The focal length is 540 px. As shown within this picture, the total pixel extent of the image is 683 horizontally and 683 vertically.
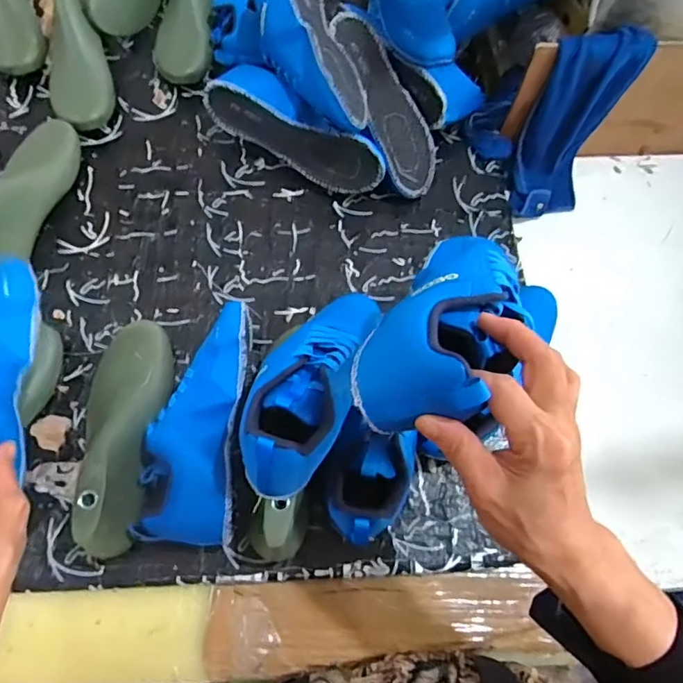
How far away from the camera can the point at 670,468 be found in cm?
61.4

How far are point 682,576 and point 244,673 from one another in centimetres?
43.8

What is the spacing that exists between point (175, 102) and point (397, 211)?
33.9cm

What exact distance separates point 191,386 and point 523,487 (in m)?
0.329

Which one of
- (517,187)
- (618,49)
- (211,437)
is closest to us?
(211,437)

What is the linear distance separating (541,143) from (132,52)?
579 mm

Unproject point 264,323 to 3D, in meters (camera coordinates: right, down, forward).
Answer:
(-0.087, -0.021, 0.611)

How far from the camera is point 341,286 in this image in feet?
2.075

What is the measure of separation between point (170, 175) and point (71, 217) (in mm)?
128

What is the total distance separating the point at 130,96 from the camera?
0.734 metres

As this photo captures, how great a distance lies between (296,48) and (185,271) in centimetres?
28.1

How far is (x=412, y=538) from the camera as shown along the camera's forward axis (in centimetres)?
53.6

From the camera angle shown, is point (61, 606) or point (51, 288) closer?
point (61, 606)

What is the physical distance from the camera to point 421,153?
2.211 ft

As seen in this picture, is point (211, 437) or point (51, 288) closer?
point (211, 437)

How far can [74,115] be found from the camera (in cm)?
68.3

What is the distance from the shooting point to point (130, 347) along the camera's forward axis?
0.557 meters

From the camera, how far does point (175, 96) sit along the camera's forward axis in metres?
0.738

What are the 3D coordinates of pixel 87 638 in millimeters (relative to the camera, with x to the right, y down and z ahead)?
(-237, 277, 506)

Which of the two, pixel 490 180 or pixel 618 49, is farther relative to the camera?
pixel 490 180

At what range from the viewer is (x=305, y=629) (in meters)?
0.511

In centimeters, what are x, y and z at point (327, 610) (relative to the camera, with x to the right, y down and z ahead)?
(-1.4, 25.6, 51.8)

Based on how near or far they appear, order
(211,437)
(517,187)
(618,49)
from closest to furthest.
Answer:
(211,437) → (618,49) → (517,187)
